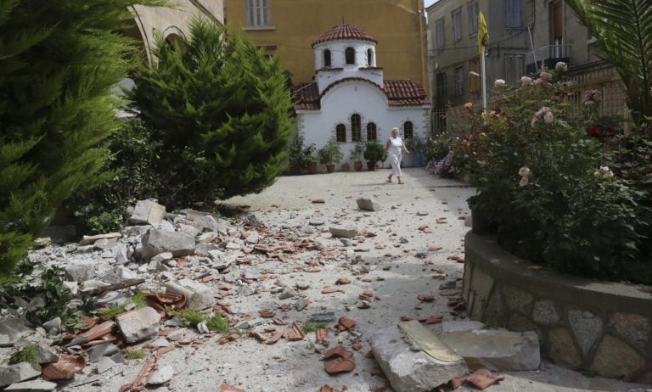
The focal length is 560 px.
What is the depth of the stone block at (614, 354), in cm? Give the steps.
Edge pixels: (597, 348), (644, 366)
Physical size ≈ 33.0 cm
Size in pixels = √((644 - 597)² + (366 - 348)²) = 50 px
Depth = focal length × physical size / size in pixels = 560 × 33.0 / 50 = 369.6 cm
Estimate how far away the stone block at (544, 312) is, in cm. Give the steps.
Edge pixels: (532, 315), (558, 315)
Physical size ≈ 18.9 cm
Size in pixels = 558 - 532 = 26 px
Depth = focal length × physical size / size in pixels = 560 × 18.9 / 26 = 407.1 cm
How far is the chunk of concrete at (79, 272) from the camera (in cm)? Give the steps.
Edge pixels: (64, 271), (95, 271)
Physical size ≈ 34.9 cm
Size in pixels = 95 - 64 = 31 px
Depth = focal length × physical size / size in pixels = 560 × 34.9 / 31 = 630.5 cm
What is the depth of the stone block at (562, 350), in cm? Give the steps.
Edge pixels: (555, 328), (573, 368)
Physical size ≈ 30.5 cm
Size in pixels = √((573 - 555)² + (368 - 328)²) = 44 px
Depth = focal length × physical size / size in pixels = 560 × 30.5 / 44 = 388.2 cm
